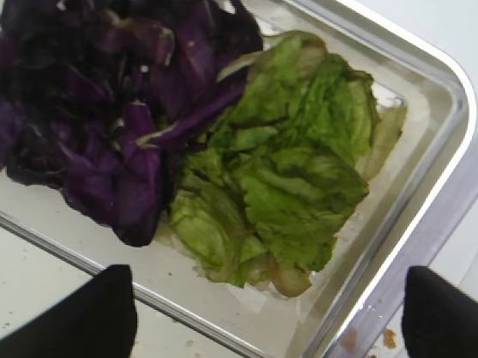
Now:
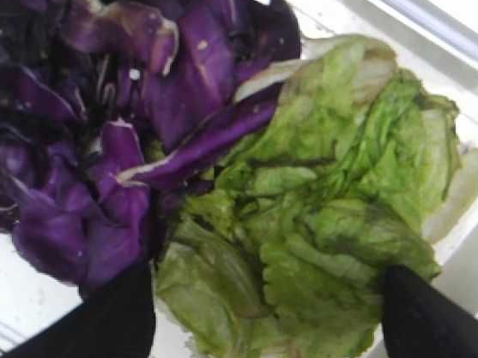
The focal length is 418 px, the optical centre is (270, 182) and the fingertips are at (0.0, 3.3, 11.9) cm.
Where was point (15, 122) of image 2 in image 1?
[63, 105]
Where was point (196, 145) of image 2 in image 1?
[191, 115]
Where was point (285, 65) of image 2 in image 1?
[251, 55]
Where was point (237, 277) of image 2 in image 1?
[227, 210]
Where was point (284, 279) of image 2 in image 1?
[259, 201]
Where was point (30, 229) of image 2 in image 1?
[75, 186]
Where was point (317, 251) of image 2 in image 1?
[278, 176]
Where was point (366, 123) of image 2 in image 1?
[308, 92]
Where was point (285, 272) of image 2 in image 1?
[259, 197]
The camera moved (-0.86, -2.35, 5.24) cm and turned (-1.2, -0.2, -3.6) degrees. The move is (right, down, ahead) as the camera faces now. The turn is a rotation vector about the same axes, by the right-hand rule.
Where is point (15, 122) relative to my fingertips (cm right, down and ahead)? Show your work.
In image 1: (63, 105)
Lens distortion: small
With the camera's turn undone = (63, 105) rotated by (1.2, 0.2, 3.6) degrees = (69, 83)
Parallax in x = 69 - 15 = 54 px
Pixels from centre = 69 - 270 = -201 px
Depth = (focal length × move right - pixels from centre × move ahead) / parallax = (418 × (-0.86) - (-201) × 5.24) / 54 = (-359.48 - (-1053.24)) / 54 = 693.76 / 54 = 12.8 cm
Right of the camera = (x - centre x) × depth / focal length = (15 - 270) × 12.8 / 418 = -7.8 cm
Down from the camera = (y - centre y) × depth / focal length = (122 - 182) × 12.8 / 418 = -1.8 cm
From the fingertips = (right, down, depth) - fingertips = (-7.8, -1.8, 12.8) - (0.0, 3.3, 11.9) = (-7.8, -5.1, 0.9) cm
Would the fingertips close on that exact spot? no
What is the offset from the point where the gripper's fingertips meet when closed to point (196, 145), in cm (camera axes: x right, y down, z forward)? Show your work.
In image 1: (191, 115)
Lens distortion: small
With the camera's turn undone = (191, 115) rotated by (1.2, 0.2, 3.6) degrees = (197, 101)
Parallax in y = 101 - 145 = -44 px
Pixels from centre = 101 - 182 = -81 px
Depth = (focal length × move down - pixels from centre × move ahead) / parallax = (418 × (-2.35) - (-81) × 5.24) / (-44) = (-982.3 - (-424.44)) / (-44) = -557.86 / (-44) = 12.7 cm
Right of the camera = (x - centre x) × depth / focal length = (196 - 270) × 12.7 / 418 = -2.2 cm
Down from the camera = (y - centre y) × depth / focal length = (145 - 182) × 12.7 / 418 = -1.1 cm
From the fingertips = (right, down, depth) - fingertips = (-2.2, -1.1, 12.7) - (0.0, 3.3, 11.9) = (-2.2, -4.4, 0.8) cm
Would the fingertips close on that exact spot? no
